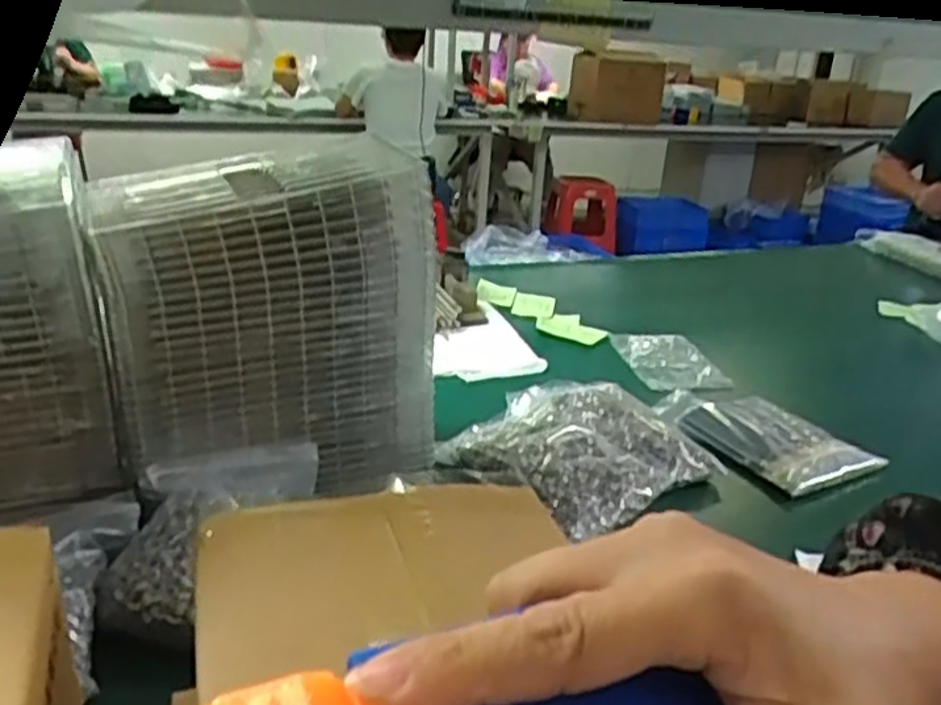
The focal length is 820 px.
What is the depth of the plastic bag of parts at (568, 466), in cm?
98.1
